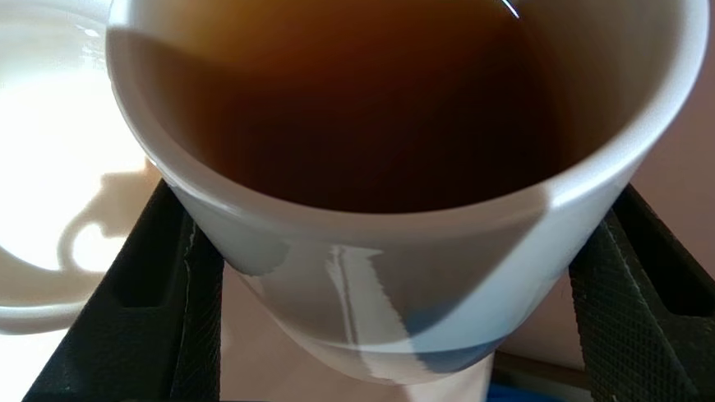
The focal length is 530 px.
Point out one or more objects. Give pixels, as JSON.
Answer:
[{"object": "smooth white handleless cup", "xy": [419, 298]}]

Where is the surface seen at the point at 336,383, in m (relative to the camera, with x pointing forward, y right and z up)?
(0.258, -0.010, -0.087)

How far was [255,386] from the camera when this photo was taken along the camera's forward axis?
239mm

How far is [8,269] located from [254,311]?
0.099 meters

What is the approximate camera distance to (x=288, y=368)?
0.247 m

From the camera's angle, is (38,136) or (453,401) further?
(453,401)

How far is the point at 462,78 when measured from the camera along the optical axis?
107 mm

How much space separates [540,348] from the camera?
2.022 ft

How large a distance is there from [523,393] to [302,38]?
21.48 inches

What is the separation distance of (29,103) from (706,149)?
1.158ft

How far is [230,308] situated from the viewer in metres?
0.239

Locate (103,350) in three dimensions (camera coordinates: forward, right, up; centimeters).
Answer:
(6.8, -3.2, -1.9)

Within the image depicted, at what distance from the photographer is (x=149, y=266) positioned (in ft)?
0.262

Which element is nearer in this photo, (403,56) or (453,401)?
(403,56)

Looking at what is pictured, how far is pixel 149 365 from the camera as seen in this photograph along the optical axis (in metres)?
0.067

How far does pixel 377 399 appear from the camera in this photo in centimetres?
26.9

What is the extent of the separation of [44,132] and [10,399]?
3.94 inches

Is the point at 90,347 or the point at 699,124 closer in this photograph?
the point at 90,347
